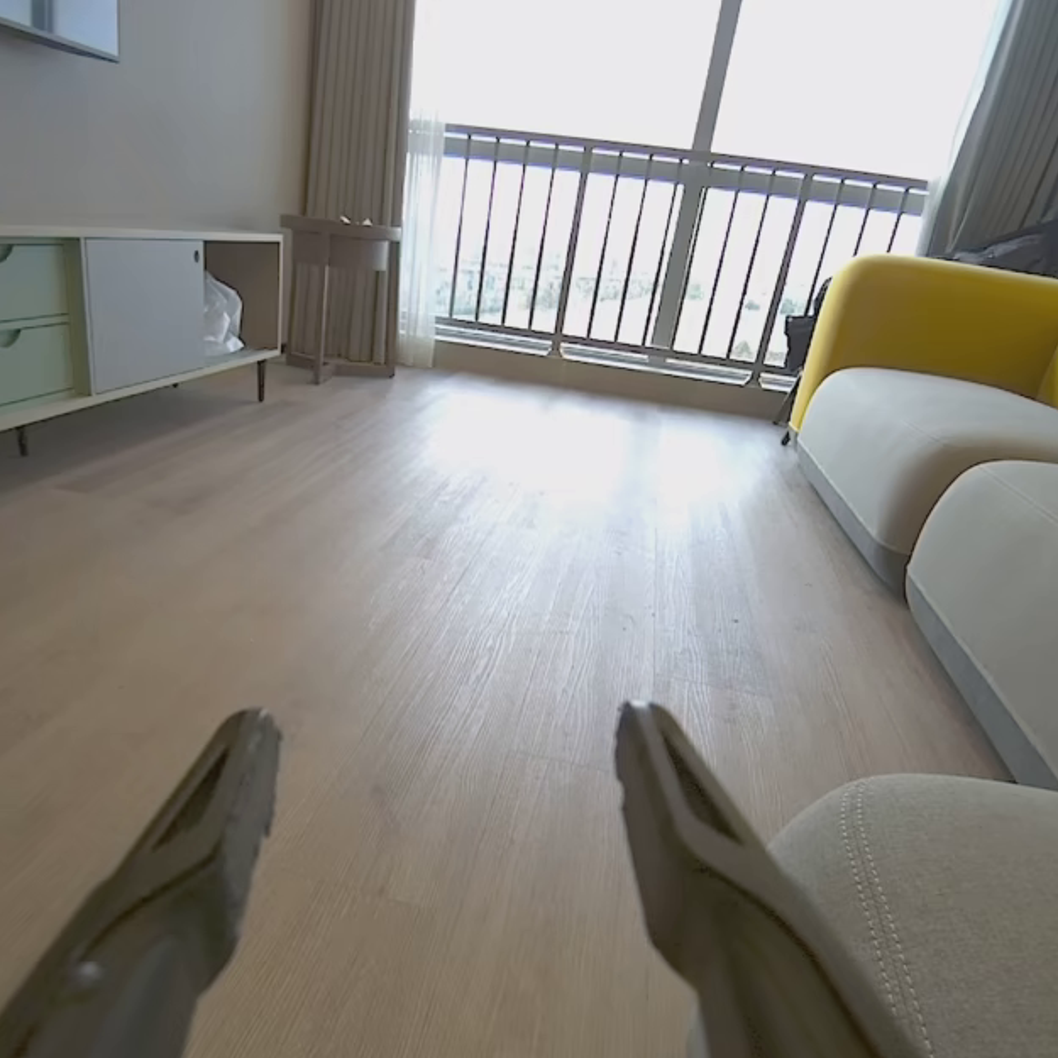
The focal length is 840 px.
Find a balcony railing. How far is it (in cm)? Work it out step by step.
Pixel: (639, 254)
Opposite edges: (662, 366), (687, 153)
Apparent size = sqrt((687 - 662)^2 + (366 - 153)^2) = 214 px
Actual size ≈ 80.4 cm
Depth = focal length * actual size / apparent size = 840 * 80.4 / 214 = 315.6 cm
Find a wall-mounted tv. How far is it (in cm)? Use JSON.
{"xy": [75, 34], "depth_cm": 187.3}
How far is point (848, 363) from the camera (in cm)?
244.9
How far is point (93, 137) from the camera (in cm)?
211.9
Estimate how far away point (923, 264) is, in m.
2.299
